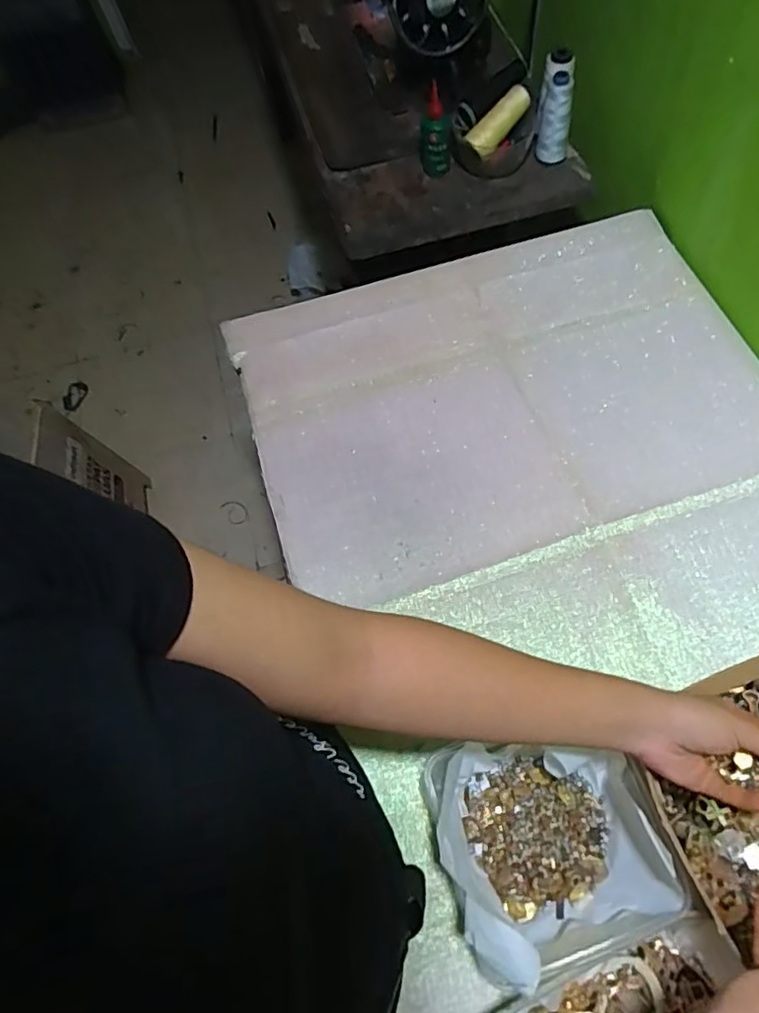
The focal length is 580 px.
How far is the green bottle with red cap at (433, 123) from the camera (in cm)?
83.5
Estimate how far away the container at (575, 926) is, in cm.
44.7
